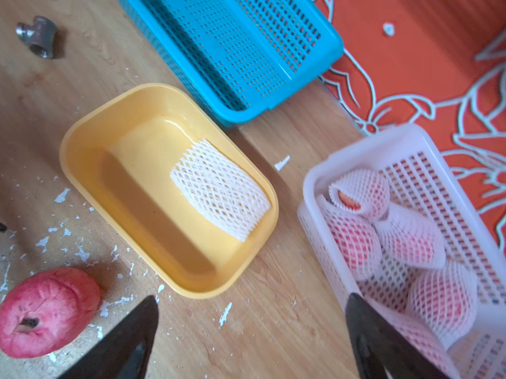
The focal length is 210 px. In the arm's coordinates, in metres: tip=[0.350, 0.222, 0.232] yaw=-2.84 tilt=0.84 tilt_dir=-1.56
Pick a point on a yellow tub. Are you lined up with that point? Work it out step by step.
Yellow tub: pixel (67, 157)
Going straight down, the gripper lands at: (206, 277)
Error right in the picture ≈ -0.163 m
Error up in the picture ≈ 0.117 m
Picture right, in the arm's axes = (cos(yaw), sin(yaw)) = (cos(-2.84), sin(-2.84)) = (-0.955, -0.297)
Picture up, in the arm's axes = (-sin(yaw), cos(yaw)) = (0.297, -0.955)
Move = error right * picture right + error up * picture up = -0.163 * (-0.955, -0.297) + 0.117 * (0.297, -0.955) = (0.190, -0.063) m
Target = tip + move = (0.350, 0.222) + (0.190, -0.063) = (0.540, 0.159) m
Distance to move = sqrt(0.190^2 + (-0.063)^2) = 0.200 m
Lined up (within 0.02 m)? 0.200 >= 0.02, so no
